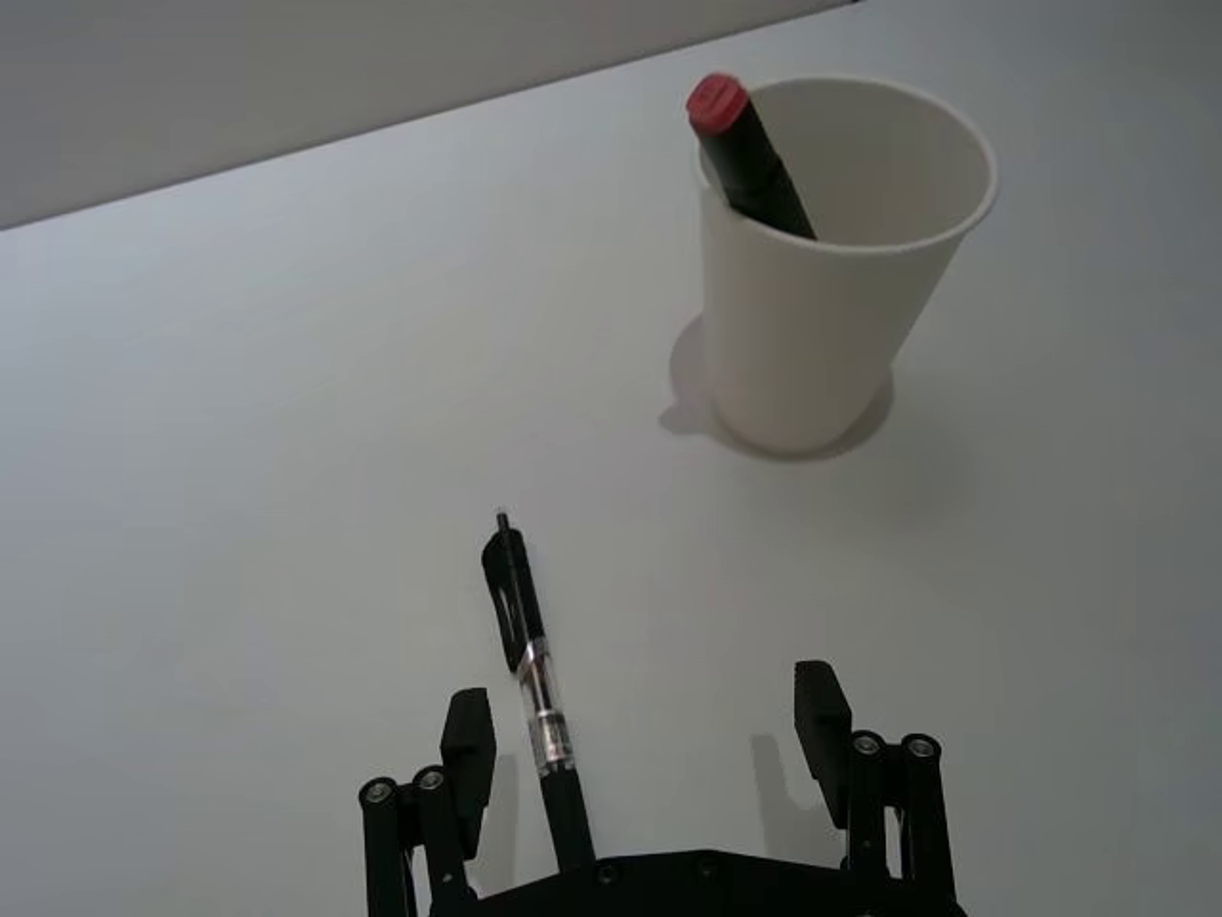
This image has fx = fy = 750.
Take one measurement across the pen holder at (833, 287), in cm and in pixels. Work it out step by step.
Actual size ≈ 13.9 cm
Edge pixels: (711, 396), (900, 86)
Apparent size = √((900 - 711)² + (396 - 86)²) = 363 px
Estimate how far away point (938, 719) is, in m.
0.28
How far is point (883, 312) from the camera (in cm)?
25.1
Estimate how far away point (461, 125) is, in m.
0.44
